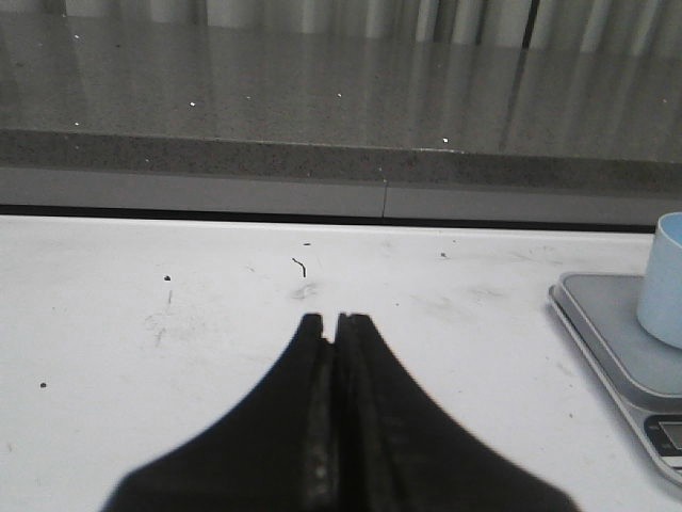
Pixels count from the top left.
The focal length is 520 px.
Input: Looking from the camera, how much further away is pixel x=419, y=286 than pixel x=413, y=399? Tell me briefly.
Output: Just about 42.2cm.
Input: Which is at a greater distance from the camera, pixel x=109, y=382 or pixel x=181, y=459? Tell me briefly.
Output: Pixel x=109, y=382 is further.
Input: Quick one: depth of pixel x=501, y=450? Tell me briefly.
Output: That's 34.6cm.
Input: How far off is pixel x=297, y=192 from whoever took this picture? Tell me briefly.
Output: Looks like 58.4cm.
Input: At what distance from the camera does pixel x=210, y=402 appear? Tell me briefly.
Output: Its depth is about 36.2cm.
Input: What's the as-the-crow-flies distance from pixel x=501, y=450 to pixel x=109, y=382? Tell me briefly.
Output: Looks like 27.2cm.
Input: What's the spatial distance between pixel x=210, y=402 and pixel x=181, y=459? Tell me briefly.
Output: The distance is about 32.1cm.
